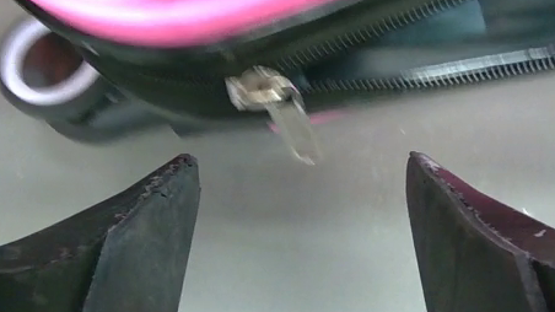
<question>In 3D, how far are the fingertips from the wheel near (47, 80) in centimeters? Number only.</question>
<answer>16.2</answer>
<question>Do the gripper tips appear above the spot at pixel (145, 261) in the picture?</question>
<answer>yes</answer>
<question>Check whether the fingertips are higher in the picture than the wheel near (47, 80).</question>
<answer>no</answer>
